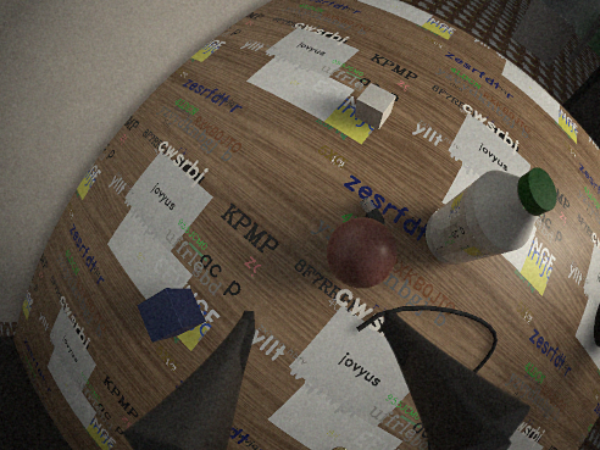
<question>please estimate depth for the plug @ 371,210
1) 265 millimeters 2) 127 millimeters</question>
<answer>1</answer>
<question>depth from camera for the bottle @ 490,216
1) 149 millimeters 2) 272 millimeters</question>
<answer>1</answer>
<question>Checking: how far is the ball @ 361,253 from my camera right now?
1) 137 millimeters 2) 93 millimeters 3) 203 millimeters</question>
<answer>3</answer>
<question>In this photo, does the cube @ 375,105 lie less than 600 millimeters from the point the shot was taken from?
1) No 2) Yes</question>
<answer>2</answer>
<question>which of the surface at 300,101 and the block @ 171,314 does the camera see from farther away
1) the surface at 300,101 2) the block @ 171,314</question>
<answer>1</answer>
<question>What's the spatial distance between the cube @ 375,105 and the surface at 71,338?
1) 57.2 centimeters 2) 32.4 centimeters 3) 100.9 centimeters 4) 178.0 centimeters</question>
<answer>1</answer>
